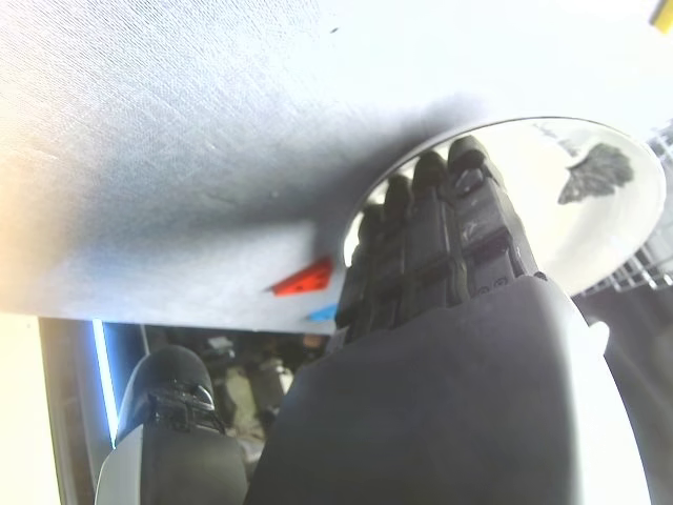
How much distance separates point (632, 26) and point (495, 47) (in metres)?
0.072

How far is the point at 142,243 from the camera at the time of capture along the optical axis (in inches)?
6.24

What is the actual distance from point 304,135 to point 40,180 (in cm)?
8.9

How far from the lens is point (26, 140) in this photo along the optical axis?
96mm

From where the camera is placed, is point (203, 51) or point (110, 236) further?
point (110, 236)

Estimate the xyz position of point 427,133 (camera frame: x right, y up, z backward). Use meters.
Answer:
(0.032, 0.064, -0.163)

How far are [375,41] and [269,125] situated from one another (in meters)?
0.046

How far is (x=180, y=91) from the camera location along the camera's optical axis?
0.334 ft

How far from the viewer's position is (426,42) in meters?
0.118

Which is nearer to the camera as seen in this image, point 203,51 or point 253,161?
point 203,51

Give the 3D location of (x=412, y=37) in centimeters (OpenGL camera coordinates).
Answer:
(1.8, 7.7, -11.5)

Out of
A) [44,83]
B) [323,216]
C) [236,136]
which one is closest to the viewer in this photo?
[44,83]

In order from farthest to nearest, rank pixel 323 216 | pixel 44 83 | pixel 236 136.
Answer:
pixel 323 216 > pixel 236 136 > pixel 44 83

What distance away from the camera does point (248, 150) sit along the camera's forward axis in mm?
133

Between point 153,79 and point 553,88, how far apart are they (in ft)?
0.561

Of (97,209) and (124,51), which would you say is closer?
(124,51)

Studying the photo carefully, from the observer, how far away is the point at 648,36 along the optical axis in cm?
15.5

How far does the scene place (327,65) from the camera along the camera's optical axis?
0.369 feet

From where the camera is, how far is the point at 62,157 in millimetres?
105

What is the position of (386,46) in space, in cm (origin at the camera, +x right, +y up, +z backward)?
(0.9, 7.4, -11.5)

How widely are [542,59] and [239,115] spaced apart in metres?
0.127

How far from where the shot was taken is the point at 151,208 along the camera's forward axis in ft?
0.464

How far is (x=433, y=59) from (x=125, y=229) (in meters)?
0.141
